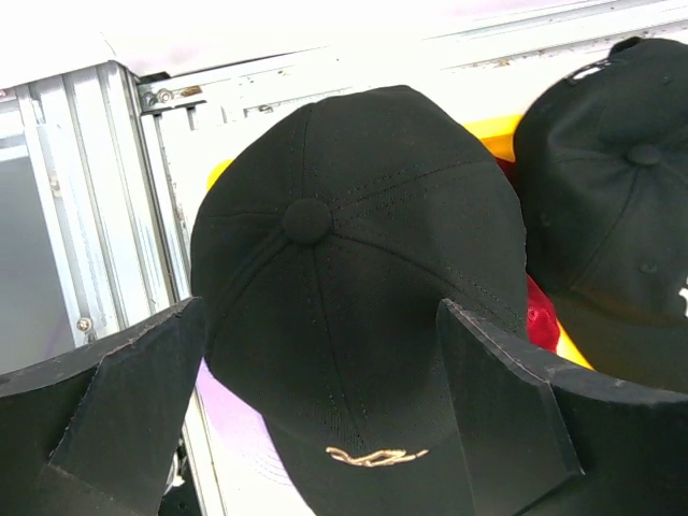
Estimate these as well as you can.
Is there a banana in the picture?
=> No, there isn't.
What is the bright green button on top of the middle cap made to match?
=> The button isn't green; it's black.
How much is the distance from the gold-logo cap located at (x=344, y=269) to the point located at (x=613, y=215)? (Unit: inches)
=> About 7.5 inches.
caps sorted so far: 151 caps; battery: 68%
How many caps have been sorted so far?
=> So far, 151 caps have been sorted.
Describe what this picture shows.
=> A black cap with gold embroidery sits between two dark gripper fingers, with another black cap to the right and a metal frame to the left.
